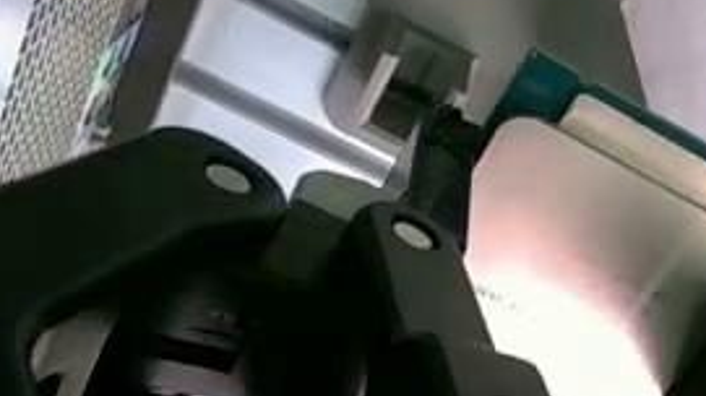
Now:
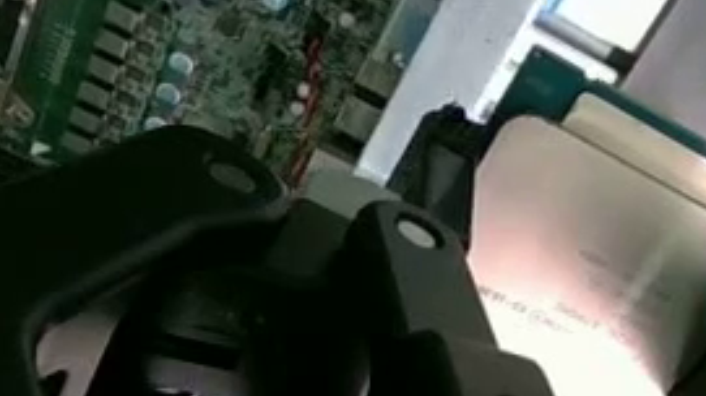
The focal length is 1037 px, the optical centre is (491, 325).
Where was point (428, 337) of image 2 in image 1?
on the gripper
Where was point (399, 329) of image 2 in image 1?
on the gripper
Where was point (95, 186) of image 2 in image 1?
on the gripper
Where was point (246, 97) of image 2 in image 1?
out of view
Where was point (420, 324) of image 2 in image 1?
on the gripper
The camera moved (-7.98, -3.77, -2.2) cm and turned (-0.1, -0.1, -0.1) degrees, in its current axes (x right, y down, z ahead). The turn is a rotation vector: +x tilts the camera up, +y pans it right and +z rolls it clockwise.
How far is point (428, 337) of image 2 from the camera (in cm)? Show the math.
Match in image 1: it moves with the camera, so can't triangulate
Estimated depth ≈ 9.6 cm
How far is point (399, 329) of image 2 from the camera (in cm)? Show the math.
Match in image 1: it moves with the camera, so can't triangulate
Estimated depth ≈ 9.9 cm
